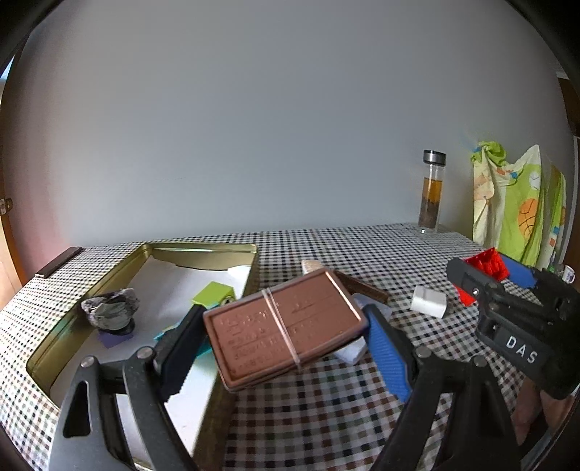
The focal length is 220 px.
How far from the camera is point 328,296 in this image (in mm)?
107

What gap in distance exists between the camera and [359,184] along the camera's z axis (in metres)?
0.493

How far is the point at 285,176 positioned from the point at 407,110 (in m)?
0.372

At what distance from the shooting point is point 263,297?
0.351 feet

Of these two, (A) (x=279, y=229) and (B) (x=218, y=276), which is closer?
(B) (x=218, y=276)

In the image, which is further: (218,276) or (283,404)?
(218,276)

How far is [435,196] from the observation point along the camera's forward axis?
45.7 centimetres

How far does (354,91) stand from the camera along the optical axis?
1.297 feet

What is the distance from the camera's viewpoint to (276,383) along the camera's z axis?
164 millimetres

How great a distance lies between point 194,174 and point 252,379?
0.454 metres

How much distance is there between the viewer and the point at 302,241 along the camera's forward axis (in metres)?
0.446

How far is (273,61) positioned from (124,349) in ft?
1.804

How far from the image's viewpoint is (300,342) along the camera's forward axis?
0.297ft

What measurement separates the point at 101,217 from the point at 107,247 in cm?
8.5

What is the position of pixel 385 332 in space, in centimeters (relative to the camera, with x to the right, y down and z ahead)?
(4.3, 3.7, 8.3)

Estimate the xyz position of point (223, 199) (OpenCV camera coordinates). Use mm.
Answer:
(-134, -105, 469)

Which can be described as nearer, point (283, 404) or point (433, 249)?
point (283, 404)

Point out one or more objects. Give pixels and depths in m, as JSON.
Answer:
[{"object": "brown box", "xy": [285, 328], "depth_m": 0.095}]
